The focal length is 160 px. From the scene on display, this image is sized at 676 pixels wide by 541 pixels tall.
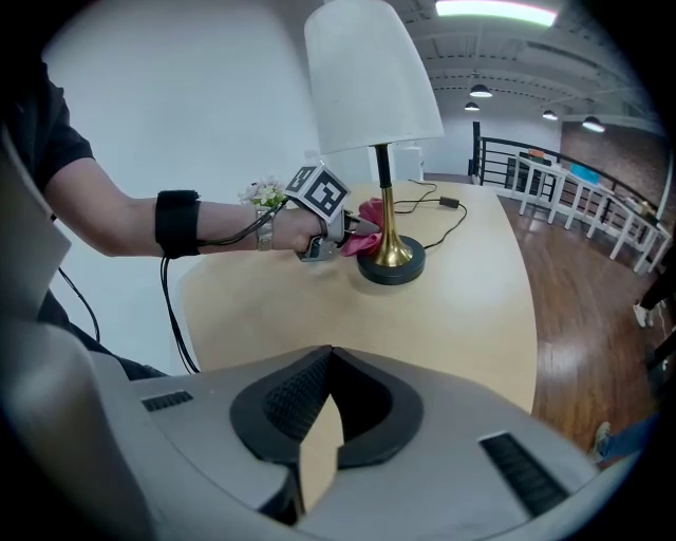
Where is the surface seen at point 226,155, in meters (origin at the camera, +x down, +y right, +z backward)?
(-0.519, -0.498, -0.562)

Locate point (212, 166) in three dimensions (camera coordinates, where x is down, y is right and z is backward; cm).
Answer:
(-45.2, -54.0, -53.4)

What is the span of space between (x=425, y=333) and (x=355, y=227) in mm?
210

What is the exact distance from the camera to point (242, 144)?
0.597 metres

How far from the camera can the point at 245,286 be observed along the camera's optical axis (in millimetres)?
368

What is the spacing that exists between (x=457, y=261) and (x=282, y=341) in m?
0.346

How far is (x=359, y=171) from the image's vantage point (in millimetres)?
1138

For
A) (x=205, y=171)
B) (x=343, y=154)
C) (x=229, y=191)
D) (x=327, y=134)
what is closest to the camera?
(x=327, y=134)

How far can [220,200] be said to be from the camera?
609 millimetres

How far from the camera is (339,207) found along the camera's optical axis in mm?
239

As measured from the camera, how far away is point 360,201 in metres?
0.605

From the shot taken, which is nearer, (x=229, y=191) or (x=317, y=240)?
(x=317, y=240)

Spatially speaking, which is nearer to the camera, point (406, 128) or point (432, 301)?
point (406, 128)

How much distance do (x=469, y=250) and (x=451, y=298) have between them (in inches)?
5.59

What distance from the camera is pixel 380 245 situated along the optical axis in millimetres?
281

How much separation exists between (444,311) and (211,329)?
0.441 m

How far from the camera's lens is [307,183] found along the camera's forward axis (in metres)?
0.209
